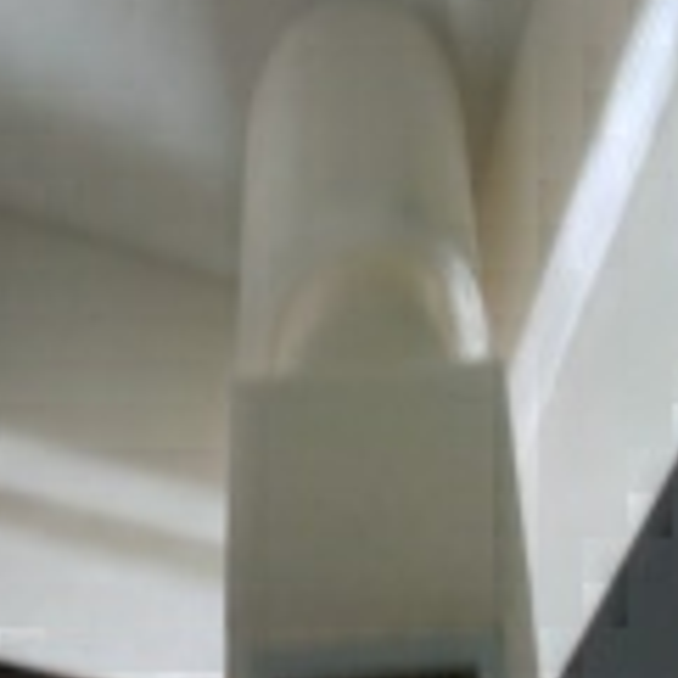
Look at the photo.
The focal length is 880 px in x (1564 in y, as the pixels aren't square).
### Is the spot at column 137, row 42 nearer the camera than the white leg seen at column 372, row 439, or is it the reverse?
the white leg seen at column 372, row 439

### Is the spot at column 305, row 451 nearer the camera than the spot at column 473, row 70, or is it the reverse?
the spot at column 305, row 451

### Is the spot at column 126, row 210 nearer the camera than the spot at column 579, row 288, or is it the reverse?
the spot at column 579, row 288

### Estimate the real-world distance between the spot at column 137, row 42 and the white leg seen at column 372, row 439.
about 51 millimetres

